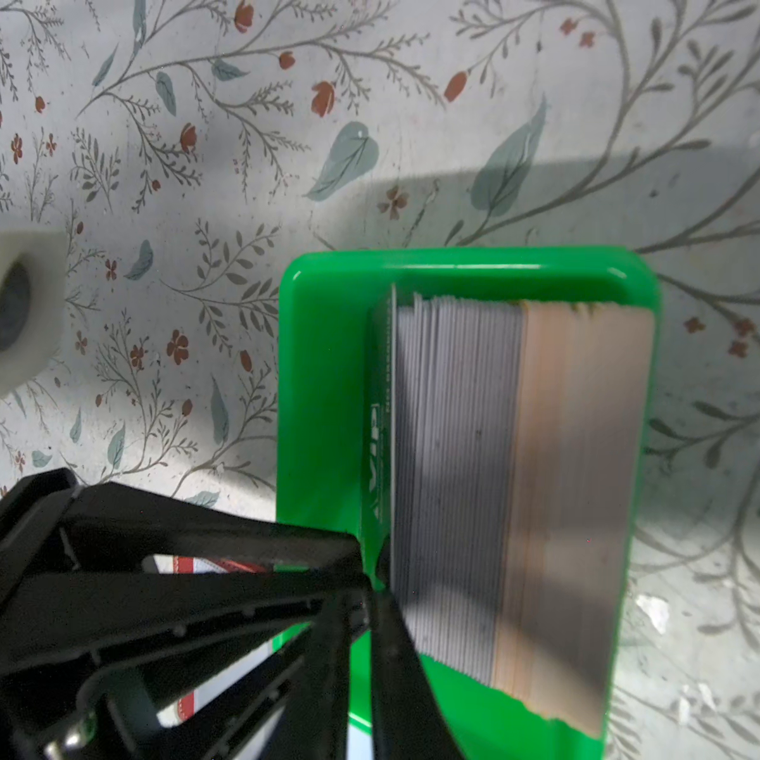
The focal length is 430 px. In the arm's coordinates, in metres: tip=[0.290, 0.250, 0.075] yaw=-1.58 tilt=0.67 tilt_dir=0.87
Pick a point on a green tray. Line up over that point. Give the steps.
Green tray: at (334, 286)
Where the gripper would land: (394, 575)
Gap right in the image ≈ -0.026 m
Gap up in the image ≈ 0.072 m
Image right, in the arm's axes = (cos(yaw), sin(yaw)) = (cos(-1.58), sin(-1.58)) = (-0.009, -1.000)
Image up, in the arm's axes = (-sin(yaw), cos(yaw)) = (1.000, -0.009)
Move = gap right × image right + gap up × image up = -0.026 × (-0.009, -1.000) + 0.072 × (1.000, -0.009) = (0.072, 0.025) m
New position = tip + move = (0.290, 0.250) + (0.072, 0.025) = (0.362, 0.275) m
Distance to move = √(0.072² + 0.025²) = 0.076 m
Lined up before the move (within 0.02 m)? 0.076 ≥ 0.02, so no
